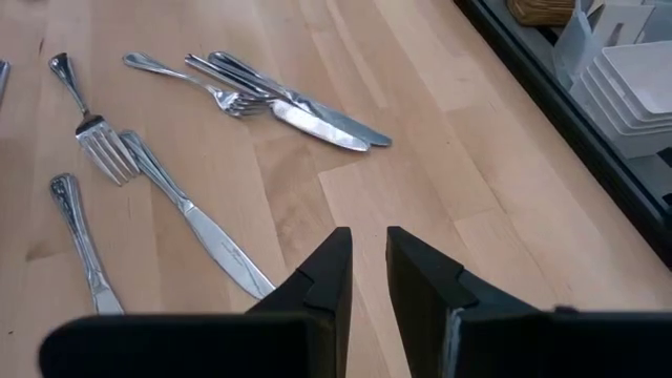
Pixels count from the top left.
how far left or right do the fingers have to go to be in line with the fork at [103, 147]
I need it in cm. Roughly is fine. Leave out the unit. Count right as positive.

-21

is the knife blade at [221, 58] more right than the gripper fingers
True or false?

false

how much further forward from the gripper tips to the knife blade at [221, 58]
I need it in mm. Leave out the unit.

295

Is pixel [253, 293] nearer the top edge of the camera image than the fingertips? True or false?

false

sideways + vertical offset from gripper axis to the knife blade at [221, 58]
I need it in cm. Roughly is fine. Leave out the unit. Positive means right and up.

[-13, 6]

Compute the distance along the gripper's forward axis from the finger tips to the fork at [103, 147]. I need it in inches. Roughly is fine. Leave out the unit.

8

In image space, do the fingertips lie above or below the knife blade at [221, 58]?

below

